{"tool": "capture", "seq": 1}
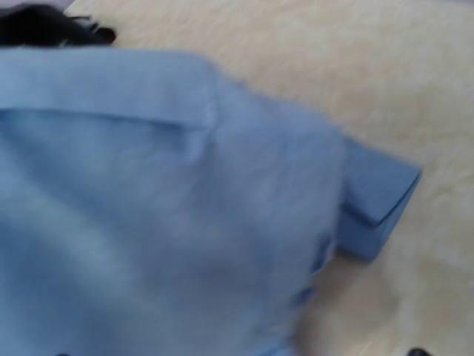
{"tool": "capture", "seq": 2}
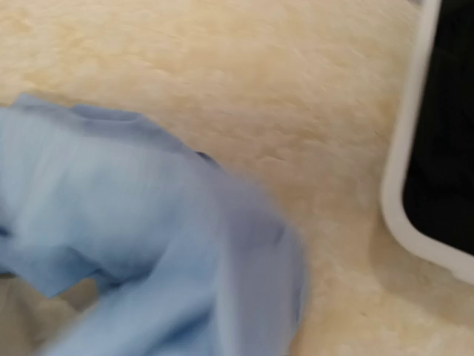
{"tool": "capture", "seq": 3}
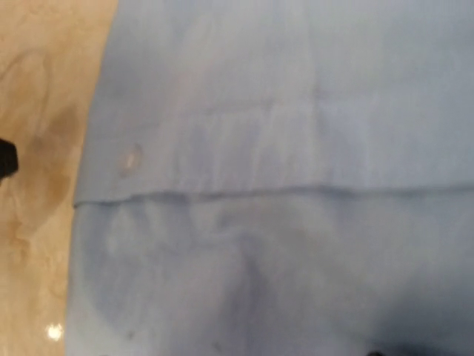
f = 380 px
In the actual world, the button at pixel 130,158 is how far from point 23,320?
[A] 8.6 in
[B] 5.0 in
[B]

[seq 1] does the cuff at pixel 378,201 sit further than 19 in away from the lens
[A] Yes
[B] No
[B]

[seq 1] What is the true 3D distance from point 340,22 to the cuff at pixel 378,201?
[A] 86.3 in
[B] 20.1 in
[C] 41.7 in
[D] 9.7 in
[D]

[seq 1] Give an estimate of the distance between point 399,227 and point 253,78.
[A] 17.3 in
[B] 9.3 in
[B]

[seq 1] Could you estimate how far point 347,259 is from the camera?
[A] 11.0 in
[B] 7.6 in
[A]

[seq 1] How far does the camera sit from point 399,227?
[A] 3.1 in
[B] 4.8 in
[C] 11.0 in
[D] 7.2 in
[C]

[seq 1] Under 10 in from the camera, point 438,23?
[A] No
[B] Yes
[A]

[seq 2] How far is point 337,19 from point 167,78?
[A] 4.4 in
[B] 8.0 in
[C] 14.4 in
[B]

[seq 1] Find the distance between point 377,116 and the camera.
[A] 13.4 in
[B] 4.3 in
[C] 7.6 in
[A]

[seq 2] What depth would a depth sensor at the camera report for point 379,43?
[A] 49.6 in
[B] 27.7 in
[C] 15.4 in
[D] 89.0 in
[C]

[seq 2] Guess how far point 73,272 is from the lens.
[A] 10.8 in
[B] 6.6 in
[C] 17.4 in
[A]

